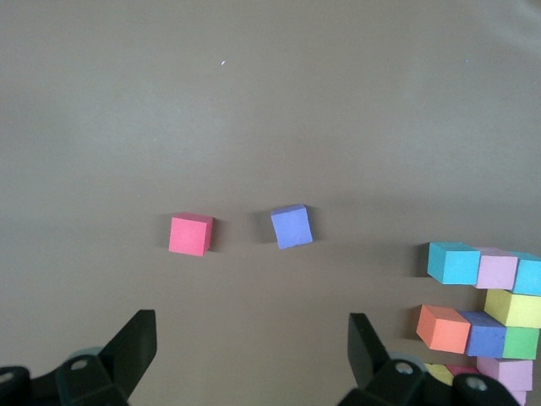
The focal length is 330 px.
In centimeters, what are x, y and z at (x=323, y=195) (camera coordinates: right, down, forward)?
(9.1, -2.0, 59.8)

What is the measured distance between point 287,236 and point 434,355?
0.40 meters

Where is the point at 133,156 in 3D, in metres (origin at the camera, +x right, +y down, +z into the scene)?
(-0.251, -0.092, 0.590)

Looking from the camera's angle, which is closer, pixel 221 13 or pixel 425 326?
pixel 221 13

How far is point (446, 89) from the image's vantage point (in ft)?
1.87

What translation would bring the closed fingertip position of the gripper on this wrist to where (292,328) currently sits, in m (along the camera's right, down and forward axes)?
(0.047, 0.174, 0.471)

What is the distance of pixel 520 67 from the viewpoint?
22.20 inches

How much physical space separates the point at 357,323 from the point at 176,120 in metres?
0.53

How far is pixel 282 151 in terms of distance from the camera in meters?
0.59

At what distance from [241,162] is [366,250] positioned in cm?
28.3

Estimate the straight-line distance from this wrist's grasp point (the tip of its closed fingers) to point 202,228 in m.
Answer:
0.40

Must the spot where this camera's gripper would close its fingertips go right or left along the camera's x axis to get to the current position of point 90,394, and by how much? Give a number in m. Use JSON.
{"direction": "left", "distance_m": 0.038}

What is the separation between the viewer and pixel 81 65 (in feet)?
1.86

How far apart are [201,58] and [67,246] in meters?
0.43

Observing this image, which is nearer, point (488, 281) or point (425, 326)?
point (488, 281)

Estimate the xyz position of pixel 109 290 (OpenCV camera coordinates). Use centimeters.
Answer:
(-31.5, 16.1, 62.7)

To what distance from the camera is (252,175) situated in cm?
59.3

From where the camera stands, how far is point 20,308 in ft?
2.08

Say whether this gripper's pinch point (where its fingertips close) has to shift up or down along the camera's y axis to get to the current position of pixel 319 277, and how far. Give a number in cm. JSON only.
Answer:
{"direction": "down", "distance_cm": 7.2}

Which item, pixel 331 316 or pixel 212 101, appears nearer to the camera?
pixel 212 101

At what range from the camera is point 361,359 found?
0.13 m

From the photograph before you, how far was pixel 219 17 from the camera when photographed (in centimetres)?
55.5

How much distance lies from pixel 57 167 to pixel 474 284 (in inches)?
30.27

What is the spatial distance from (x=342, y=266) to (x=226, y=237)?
225 millimetres

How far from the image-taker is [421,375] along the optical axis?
0.10 m
